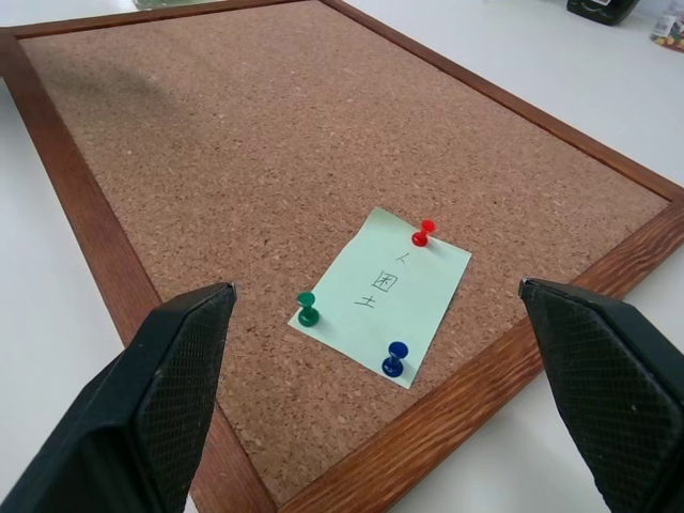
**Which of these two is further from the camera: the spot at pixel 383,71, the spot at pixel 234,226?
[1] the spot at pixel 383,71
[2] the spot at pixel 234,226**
1

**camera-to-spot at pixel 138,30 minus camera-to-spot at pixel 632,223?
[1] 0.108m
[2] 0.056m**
1

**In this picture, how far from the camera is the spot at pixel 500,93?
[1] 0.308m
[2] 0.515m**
1

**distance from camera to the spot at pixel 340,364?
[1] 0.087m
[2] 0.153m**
2

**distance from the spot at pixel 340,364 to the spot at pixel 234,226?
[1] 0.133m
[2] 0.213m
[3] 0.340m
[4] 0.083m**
4

